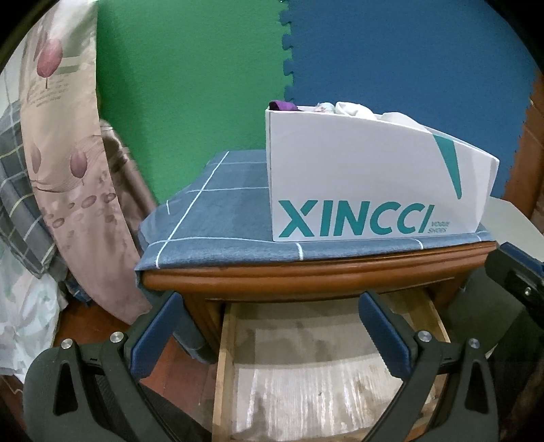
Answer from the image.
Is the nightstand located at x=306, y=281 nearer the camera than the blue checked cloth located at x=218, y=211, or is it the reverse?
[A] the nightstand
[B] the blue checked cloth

[A] the nightstand

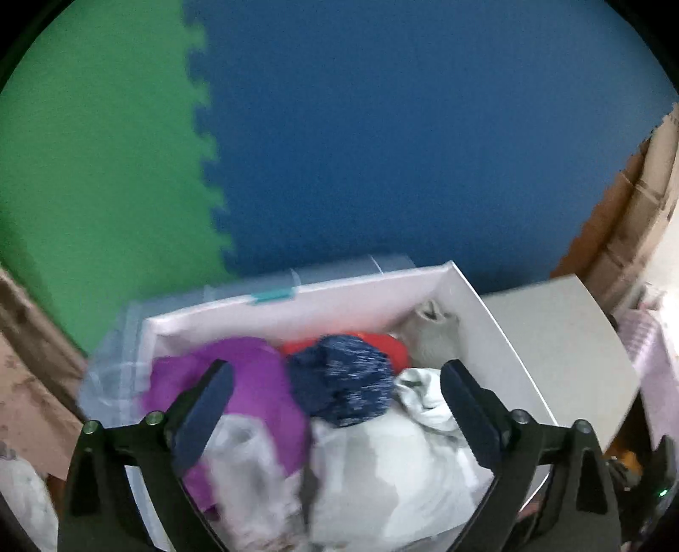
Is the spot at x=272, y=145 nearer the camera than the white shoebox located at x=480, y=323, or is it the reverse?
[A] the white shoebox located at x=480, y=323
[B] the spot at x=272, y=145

[A] the white shoebox located at x=480, y=323

